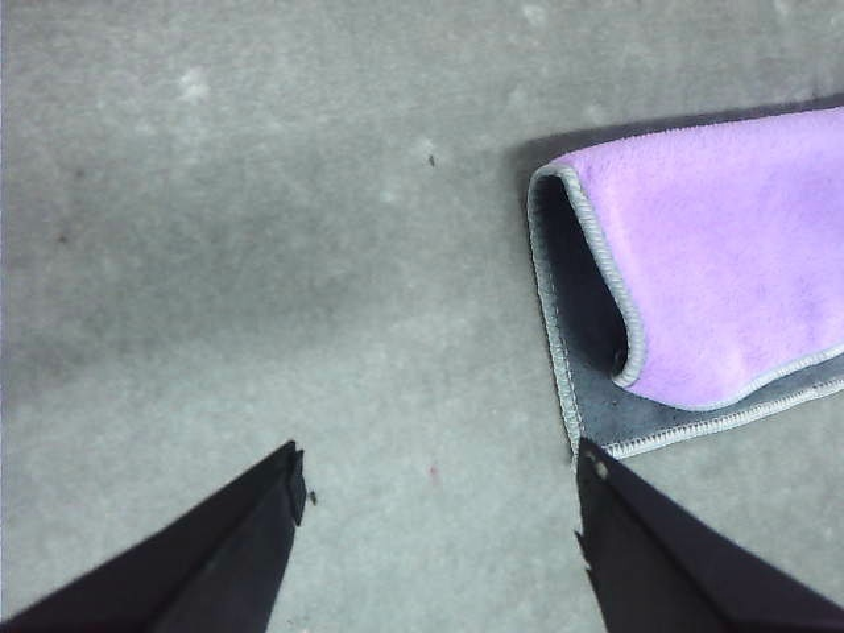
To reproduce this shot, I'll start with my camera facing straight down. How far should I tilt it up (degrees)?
19°
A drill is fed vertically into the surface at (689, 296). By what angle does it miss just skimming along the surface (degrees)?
69°
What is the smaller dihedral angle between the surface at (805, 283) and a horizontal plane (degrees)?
6°
